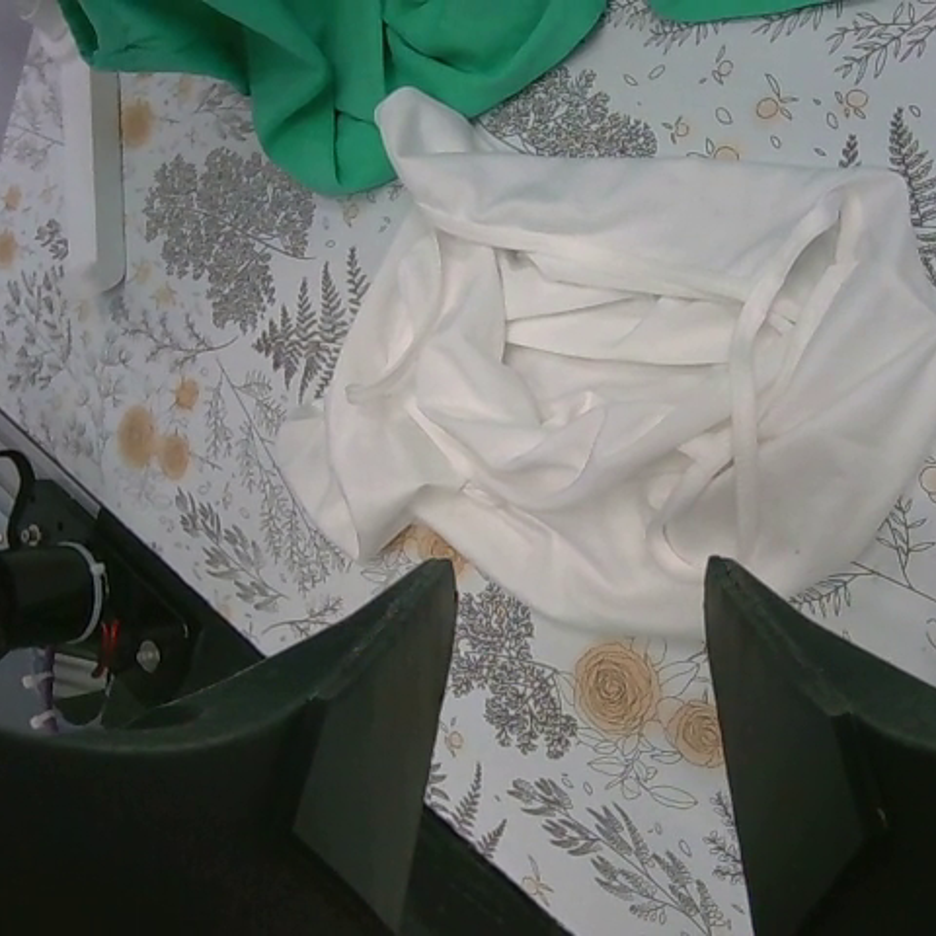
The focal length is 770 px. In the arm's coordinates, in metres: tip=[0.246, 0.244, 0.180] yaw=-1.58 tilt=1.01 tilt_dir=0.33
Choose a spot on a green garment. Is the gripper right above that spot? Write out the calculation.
Green garment: at (314, 63)
Spot straight below the gripper: (768, 550)
Error right in the image: about -0.203 m
Error up in the image: about 0.223 m
Image right, in the arm's axes = (cos(yaw), sin(yaw)) = (cos(-1.58), sin(-1.58)) = (-0.009, -1.000)
Image up, in the arm's axes = (-sin(yaw), cos(yaw)) = (1.000, -0.009)
Move = error right * image right + error up * image up = -0.203 * (-0.009, -1.000) + 0.223 * (1.000, -0.009) = (0.225, 0.201) m
Goal = tip + move = (0.246, 0.244) + (0.225, 0.201) = (0.471, 0.445) m
Length of the move = sqrt(0.225^2 + 0.201^2) = 0.302 m
Lined up (within 0.02 m)? 0.302 >= 0.02, so no
